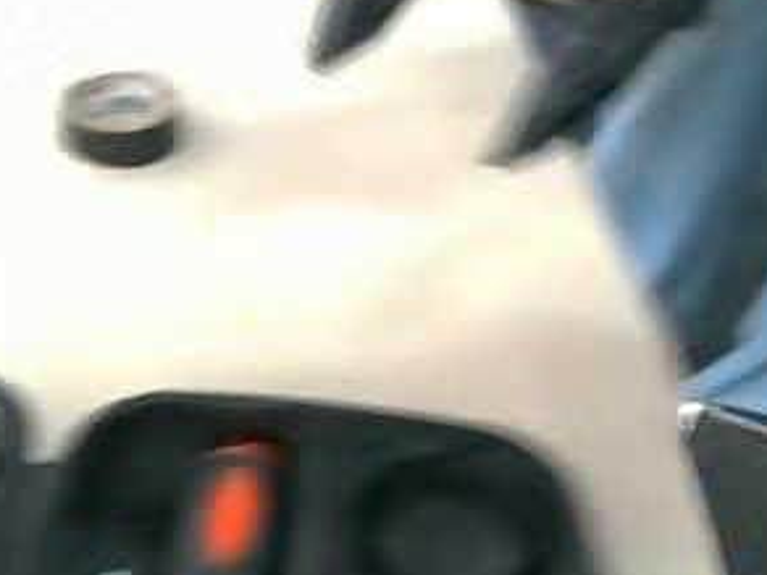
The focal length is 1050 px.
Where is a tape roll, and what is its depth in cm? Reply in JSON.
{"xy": [114, 116], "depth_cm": 44.2}
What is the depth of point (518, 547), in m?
0.276
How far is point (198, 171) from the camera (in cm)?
43.7
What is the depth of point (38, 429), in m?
0.328
